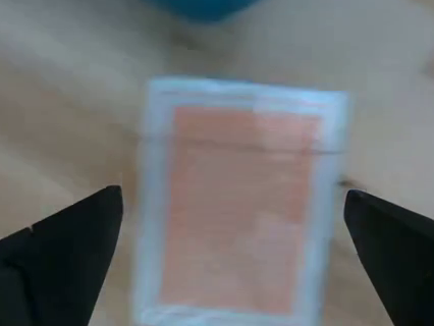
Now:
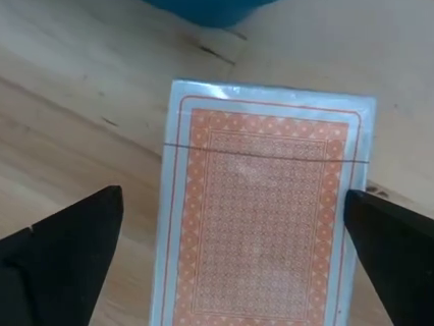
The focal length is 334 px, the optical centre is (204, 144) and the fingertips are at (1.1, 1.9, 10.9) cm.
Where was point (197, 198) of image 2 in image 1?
[175, 189]
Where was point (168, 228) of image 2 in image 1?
[152, 214]
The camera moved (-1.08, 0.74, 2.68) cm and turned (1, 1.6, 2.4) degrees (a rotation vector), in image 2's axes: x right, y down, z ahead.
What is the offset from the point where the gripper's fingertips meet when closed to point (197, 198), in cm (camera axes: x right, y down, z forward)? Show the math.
Same point in image 1: (175, 189)
Lens distortion: small
Corrected for the turn = (175, 189) rotated by (-1, -1.6, -2.4) degrees = (168, 196)
Disparity in x = 168 - 197 = -29 px
Pixels from centre = 168 - 204 = -36 px
Depth = (focal length · move right - pixels from centre · move ahead) / disparity = (334 · (-1.08) - (-36) · 2.68) / (-29) = (-360.72 - (-96.48)) / (-29) = -264.24 / (-29) = 9.1 cm
Right of the camera = (x - centre x) · depth / focal length = (197 - 204) · 9.1 / 334 = -0.2 cm
Down from the camera = (y - centre y) · depth / focal length = (198 - 144) · 9.1 / 334 = 1.5 cm
From the fingertips = (right, down, depth) - fingertips = (-0.2, 1.5, 9.1) - (1.1, 1.9, 10.9) = (-1.3, -0.4, -1.8) cm
Between the fingers? maybe
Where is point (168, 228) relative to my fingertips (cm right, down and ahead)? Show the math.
Same point in image 1: (152, 214)
Lens distortion: small
Corrected for the turn = (152, 214) rotated by (-1, -1.6, -2.4) degrees = (145, 223)
Disparity in x = 145 - 168 = -23 px
Pixels from centre = 145 - 204 = -59 px
Depth = (focal length · move right - pixels from centre · move ahead) / disparity = (334 · (-1.08) - (-59) · 2.68) / (-23) = (-360.72 - (-158.12)) / (-23) = -202.6 / (-23) = 8.8 cm
Right of the camera = (x - centre x) · depth / focal length = (168 - 204) · 8.8 / 334 = -0.9 cm
Down from the camera = (y - centre y) · depth / focal length = (228 - 144) · 8.8 / 334 = 2.2 cm
From the fingertips = (right, down, depth) - fingertips = (-0.9, 2.2, 8.8) - (1.1, 1.9, 10.9) = (-2.0, 0.3, -2.1) cm
Between the fingers? maybe
